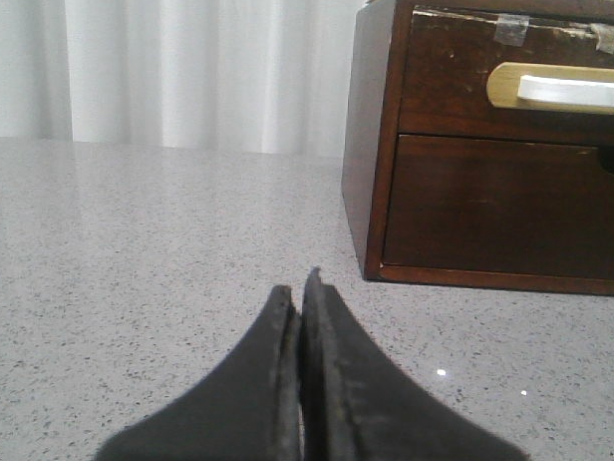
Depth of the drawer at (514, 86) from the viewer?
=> 12.7 inches.
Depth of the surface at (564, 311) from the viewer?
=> 13.9 inches.
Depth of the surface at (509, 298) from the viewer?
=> 14.4 inches.
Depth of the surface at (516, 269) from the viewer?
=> 14.7 inches.
